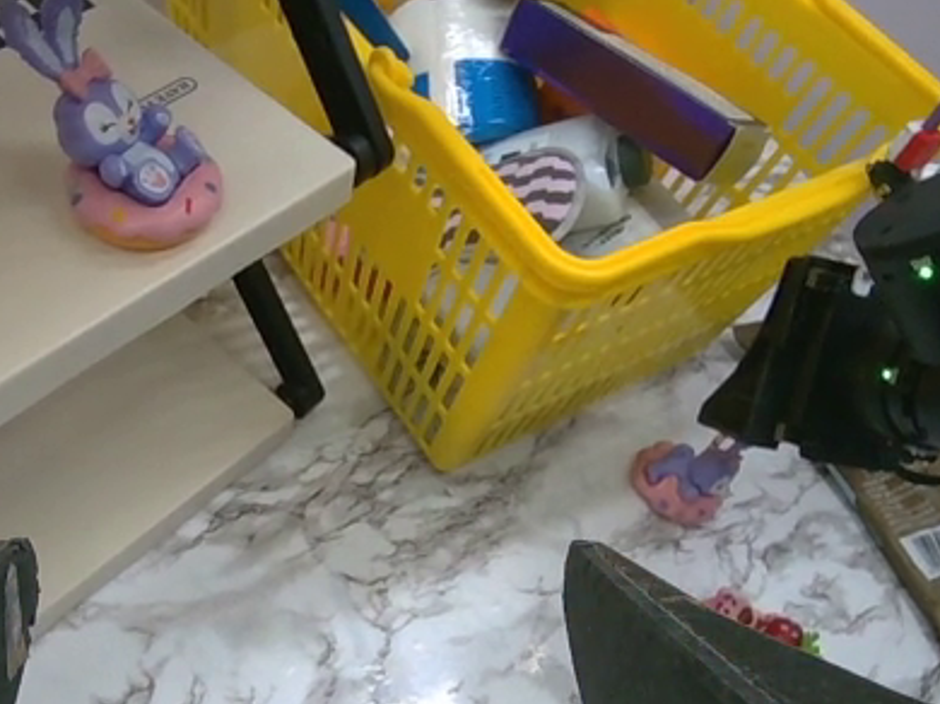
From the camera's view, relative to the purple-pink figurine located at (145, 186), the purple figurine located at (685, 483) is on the right.
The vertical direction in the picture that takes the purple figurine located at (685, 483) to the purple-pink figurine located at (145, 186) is up.
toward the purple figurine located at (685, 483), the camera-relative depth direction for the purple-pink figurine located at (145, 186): farther
